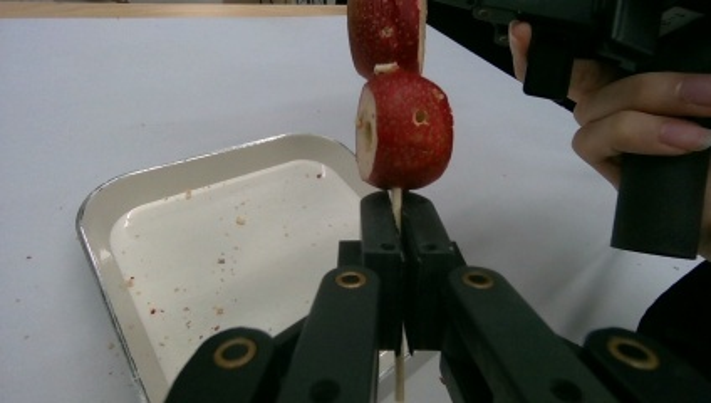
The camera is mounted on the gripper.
The point at <151, 113> lies at roughly 252 millimeters from the camera.
In the real scene, the point at <301, 234> and the point at <537, 61> are separated by 141 millimeters, point to point.
Along the camera's viewing axis, the point at <430, 193> is 259 millimeters out.
Measured from the camera, the point at <306, 88> is 324 millimeters away.
From where the picture was taken, the point at <171, 188> is about 199 millimeters away.
